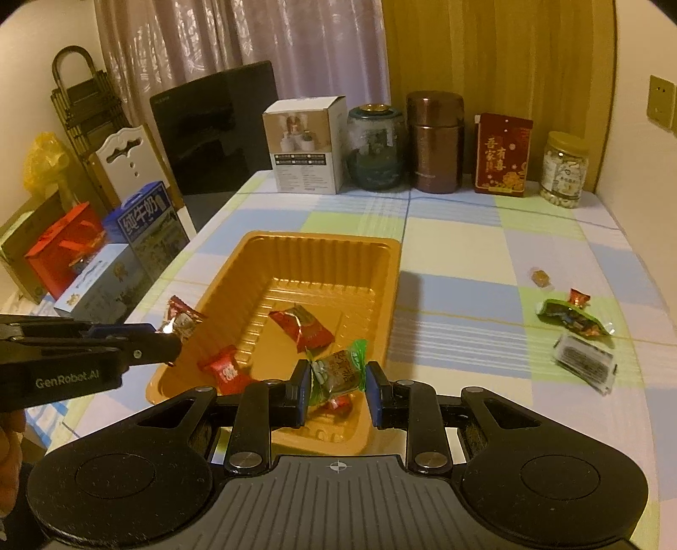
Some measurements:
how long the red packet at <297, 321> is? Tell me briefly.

It's 5.6 centimetres long.

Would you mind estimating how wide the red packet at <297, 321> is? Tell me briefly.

About 3.6 centimetres.

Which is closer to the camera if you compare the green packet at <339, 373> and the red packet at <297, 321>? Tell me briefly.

The green packet.

